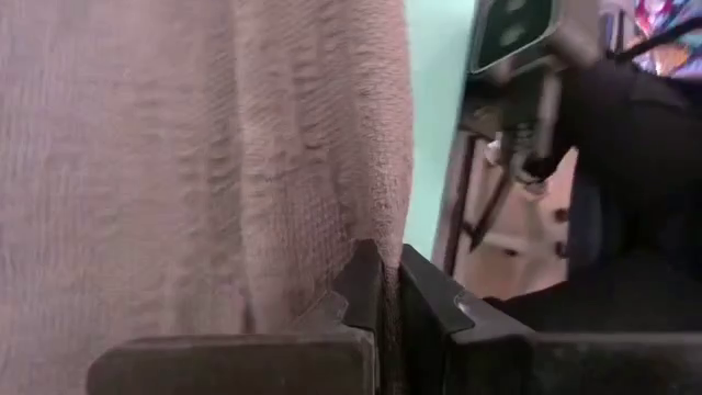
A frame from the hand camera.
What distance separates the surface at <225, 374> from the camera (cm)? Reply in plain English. I'd estimate 3.6 cm.
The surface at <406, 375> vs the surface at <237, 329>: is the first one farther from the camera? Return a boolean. false
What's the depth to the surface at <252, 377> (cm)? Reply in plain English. I'd estimate 3.7 cm.
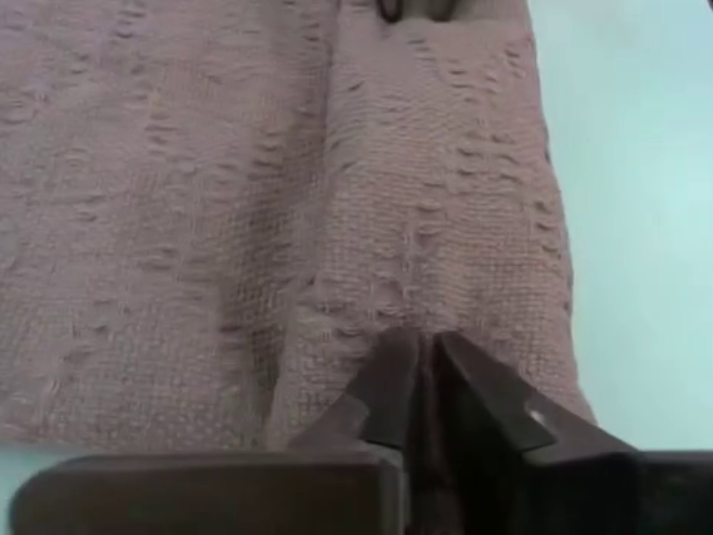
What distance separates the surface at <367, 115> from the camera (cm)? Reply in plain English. I'd estimate 12.9 cm.
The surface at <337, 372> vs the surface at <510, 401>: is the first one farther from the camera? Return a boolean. true
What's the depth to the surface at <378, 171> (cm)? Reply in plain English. I'd estimate 12.0 cm.
